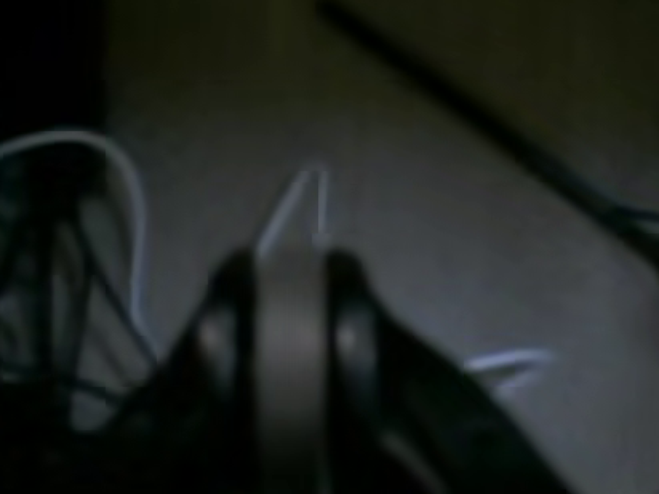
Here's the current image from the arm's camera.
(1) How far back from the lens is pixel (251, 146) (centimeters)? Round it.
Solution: 41 cm
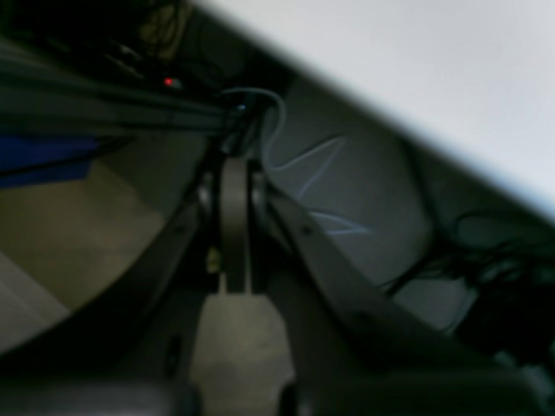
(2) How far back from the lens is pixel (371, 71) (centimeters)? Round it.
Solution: 13 cm
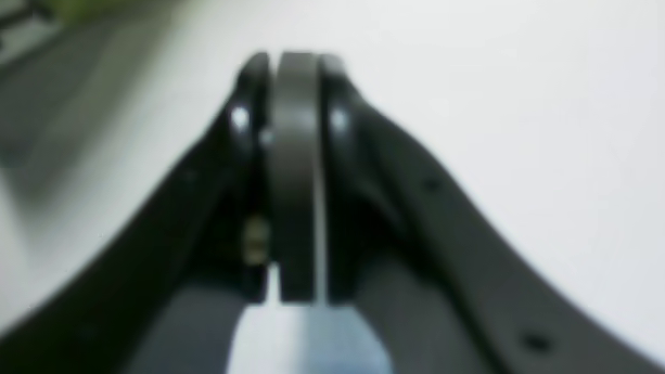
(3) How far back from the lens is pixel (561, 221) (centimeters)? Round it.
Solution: 15 cm
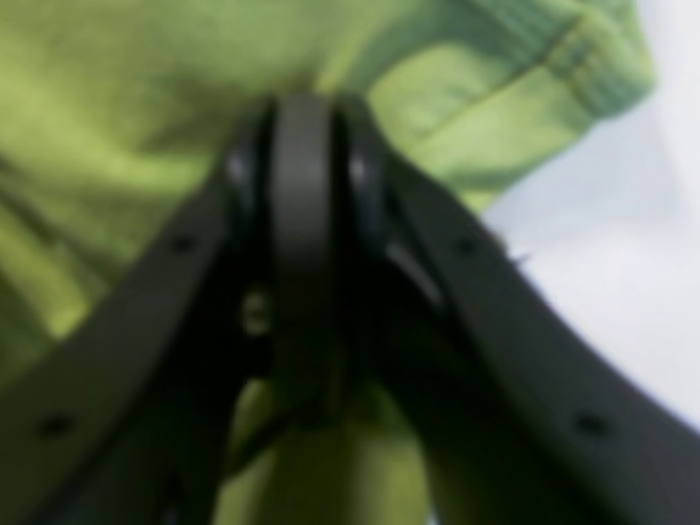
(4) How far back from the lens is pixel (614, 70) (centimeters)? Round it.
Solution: 11 cm
